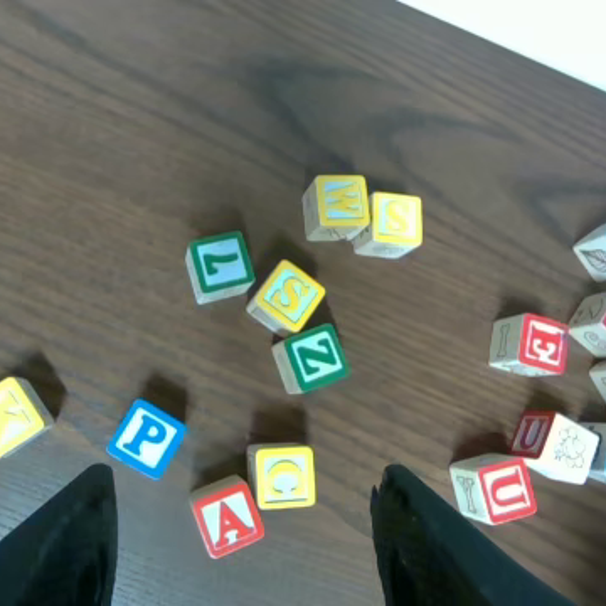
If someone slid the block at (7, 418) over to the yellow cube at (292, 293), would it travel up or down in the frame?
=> Up.
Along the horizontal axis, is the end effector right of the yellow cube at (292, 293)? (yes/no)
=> No.
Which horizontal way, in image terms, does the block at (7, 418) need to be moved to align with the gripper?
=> Right.
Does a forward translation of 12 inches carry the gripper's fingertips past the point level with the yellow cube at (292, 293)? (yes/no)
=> Yes.
